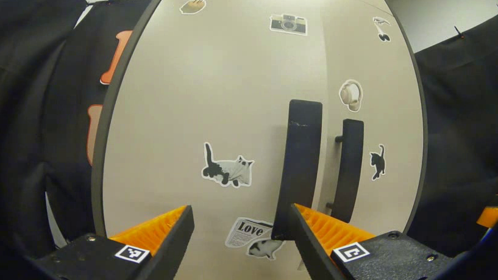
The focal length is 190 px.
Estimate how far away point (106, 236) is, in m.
0.16
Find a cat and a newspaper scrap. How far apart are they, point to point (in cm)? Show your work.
Cat: at (227, 172), depth ≈ 19.8 cm
Newspaper scrap: at (250, 234), depth ≈ 18.1 cm
Offset across the image ≈ 8.9 cm
Depth offset = 19.8 - 18.1 = 1.7 cm
Straight-line distance = √(offset across the image² + depth offset²) = √(8.9² + 1.7²) = 9.1 cm
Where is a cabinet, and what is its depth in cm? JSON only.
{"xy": [242, 72], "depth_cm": 23.0}
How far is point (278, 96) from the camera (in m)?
0.23
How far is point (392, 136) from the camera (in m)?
0.24
